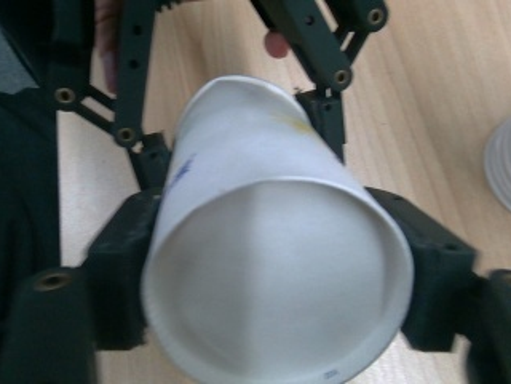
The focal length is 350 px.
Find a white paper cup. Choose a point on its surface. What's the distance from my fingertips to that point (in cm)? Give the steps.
Where the fingertips would meet: at (258, 212), depth ~ 11.2 cm
White paper cup: at (277, 279), depth ~ 7.1 cm
Ahead = object depth - fingertip depth = 7.1 - 11.2 = -4.1 cm
Right of the fingertips ~ 0.1 cm
Down from the fingertips ~ 1.1 cm
Straight-line distance = sqrt(ahead**2 + right**2 + down**2) = sqrt((-4.1)**2 + 0.1**2 + 1.1**2) = 4.2 cm
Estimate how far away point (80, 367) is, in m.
0.048
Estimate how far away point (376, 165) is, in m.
0.210
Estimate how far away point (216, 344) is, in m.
0.076
